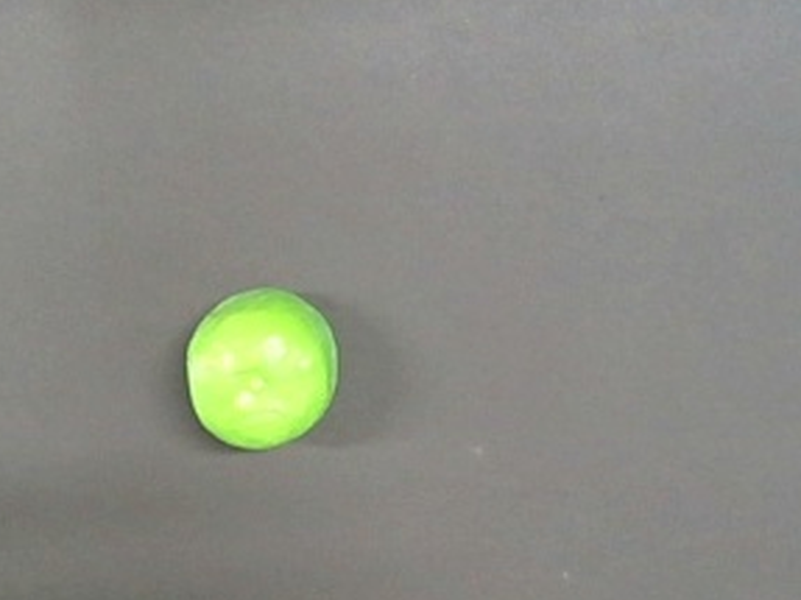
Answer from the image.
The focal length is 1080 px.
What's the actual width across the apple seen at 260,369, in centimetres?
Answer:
Somewhere near 7.1 cm.
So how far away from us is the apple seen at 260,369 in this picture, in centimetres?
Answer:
I'd estimate 51.1 cm.
